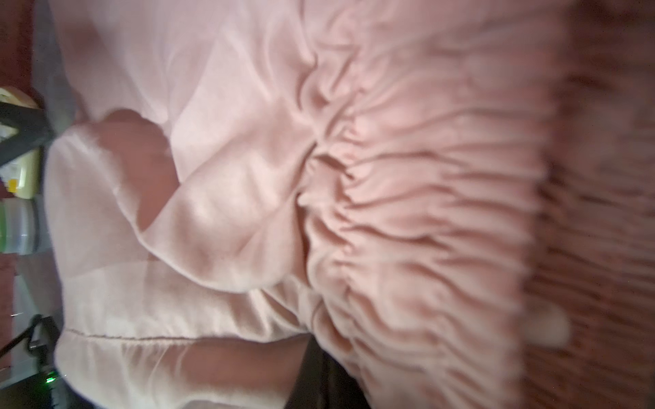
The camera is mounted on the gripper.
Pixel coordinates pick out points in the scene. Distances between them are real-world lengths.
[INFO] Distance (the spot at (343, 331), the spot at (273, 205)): 1.7 inches
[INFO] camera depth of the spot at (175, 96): 3.7 inches
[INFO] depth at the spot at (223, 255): 3.4 inches
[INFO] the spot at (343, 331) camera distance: 2.8 inches
